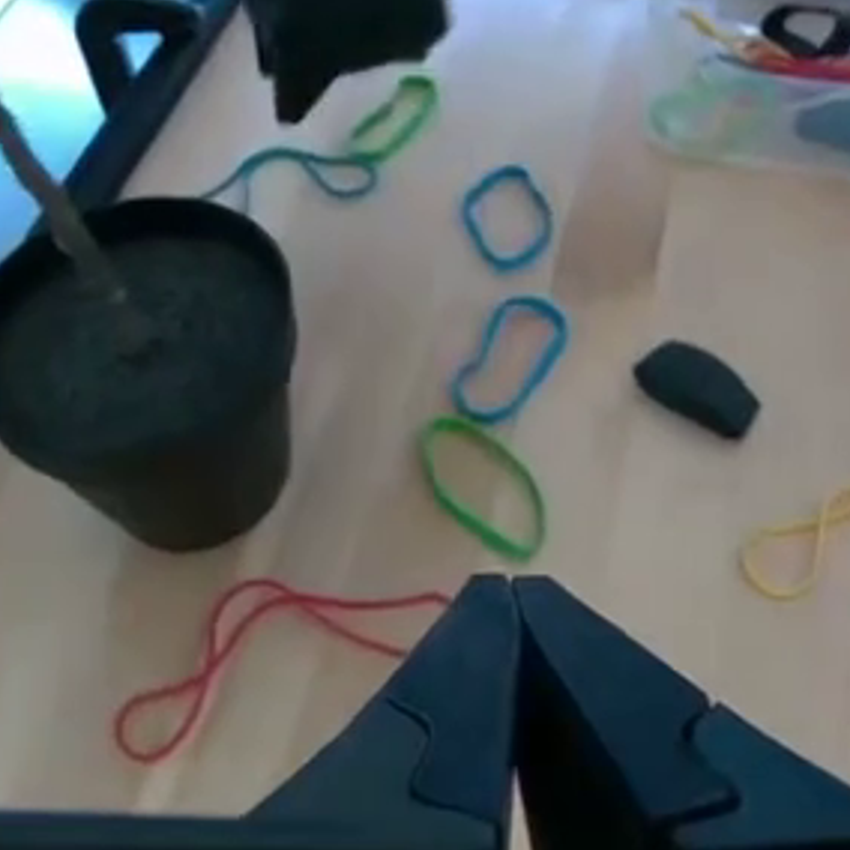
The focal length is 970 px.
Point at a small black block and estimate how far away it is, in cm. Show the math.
Pixel: (689, 381)
Opposite edges: (644, 357), (755, 416)
Size in pixels = √((755 - 644)² + (416 - 357)²) = 126 px
True size ≈ 5.1 cm
Depth = focal length × true size / size in pixels = 970 × 5.1 / 126 = 39.3 cm
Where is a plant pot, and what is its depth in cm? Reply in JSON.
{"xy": [136, 417], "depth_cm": 33.1}
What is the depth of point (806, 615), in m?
0.36
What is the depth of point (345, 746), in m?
0.07
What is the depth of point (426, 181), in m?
0.51
